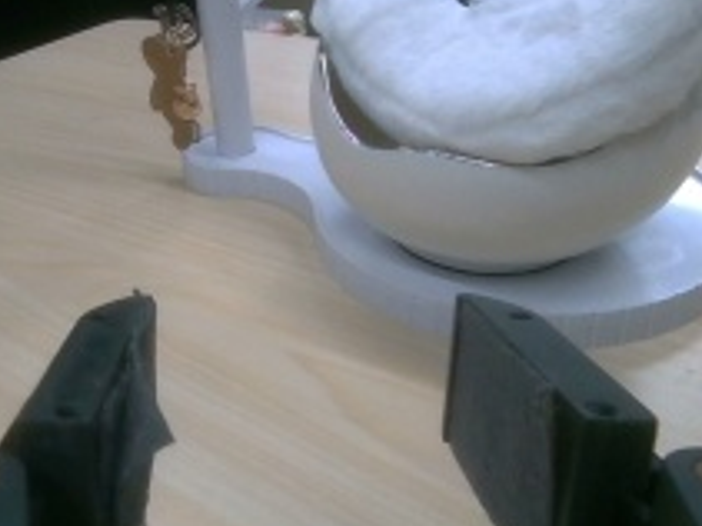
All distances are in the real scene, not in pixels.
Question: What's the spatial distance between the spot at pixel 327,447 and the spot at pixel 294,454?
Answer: 1.0 centimeters

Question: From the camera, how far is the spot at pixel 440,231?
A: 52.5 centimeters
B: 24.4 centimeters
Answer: B: 24.4 centimeters

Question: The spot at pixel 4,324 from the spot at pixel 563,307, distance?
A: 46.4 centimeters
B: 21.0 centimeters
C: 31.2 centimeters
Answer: B: 21.0 centimeters

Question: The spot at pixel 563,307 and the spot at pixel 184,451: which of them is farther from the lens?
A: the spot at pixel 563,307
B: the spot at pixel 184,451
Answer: A: the spot at pixel 563,307

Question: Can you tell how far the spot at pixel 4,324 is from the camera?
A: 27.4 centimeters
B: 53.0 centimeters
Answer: A: 27.4 centimeters

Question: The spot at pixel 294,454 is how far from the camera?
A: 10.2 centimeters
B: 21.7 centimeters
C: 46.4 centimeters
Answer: B: 21.7 centimeters

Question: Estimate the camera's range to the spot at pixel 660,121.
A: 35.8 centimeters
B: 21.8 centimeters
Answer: B: 21.8 centimeters

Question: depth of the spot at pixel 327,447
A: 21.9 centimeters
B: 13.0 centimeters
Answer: A: 21.9 centimeters

